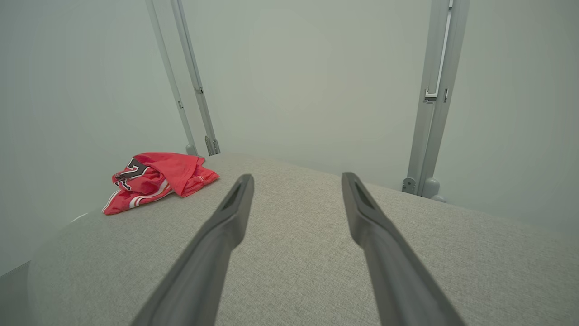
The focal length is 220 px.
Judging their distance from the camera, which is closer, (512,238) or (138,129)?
(512,238)

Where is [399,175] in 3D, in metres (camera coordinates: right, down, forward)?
(0.351, 0.041, 0.700)

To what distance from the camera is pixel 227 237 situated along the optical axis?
7.8cm

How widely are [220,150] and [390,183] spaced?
895mm

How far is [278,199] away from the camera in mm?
416

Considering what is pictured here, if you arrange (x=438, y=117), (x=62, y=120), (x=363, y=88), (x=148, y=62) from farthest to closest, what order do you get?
(x=148, y=62), (x=62, y=120), (x=363, y=88), (x=438, y=117)

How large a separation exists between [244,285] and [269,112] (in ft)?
2.435

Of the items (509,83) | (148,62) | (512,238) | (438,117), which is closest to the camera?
(512,238)

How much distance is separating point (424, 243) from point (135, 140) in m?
1.064

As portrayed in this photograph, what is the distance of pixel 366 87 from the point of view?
0.651 m

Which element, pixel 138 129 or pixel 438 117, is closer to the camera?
pixel 438 117

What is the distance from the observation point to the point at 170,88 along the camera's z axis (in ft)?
3.300

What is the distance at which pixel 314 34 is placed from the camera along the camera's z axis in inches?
26.80

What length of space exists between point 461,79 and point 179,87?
107.2cm

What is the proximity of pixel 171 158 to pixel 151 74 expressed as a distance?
613mm

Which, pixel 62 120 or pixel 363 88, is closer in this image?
pixel 363 88

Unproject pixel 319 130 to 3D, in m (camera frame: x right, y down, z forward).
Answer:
(0.116, -0.117, 0.810)

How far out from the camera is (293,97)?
81.9cm

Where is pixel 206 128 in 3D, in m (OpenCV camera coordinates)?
(-0.444, -0.186, 1.214)

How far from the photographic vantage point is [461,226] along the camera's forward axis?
12.76 inches

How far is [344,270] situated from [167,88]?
105.6cm

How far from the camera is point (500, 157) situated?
534 mm

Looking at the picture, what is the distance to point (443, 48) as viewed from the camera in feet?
1.689
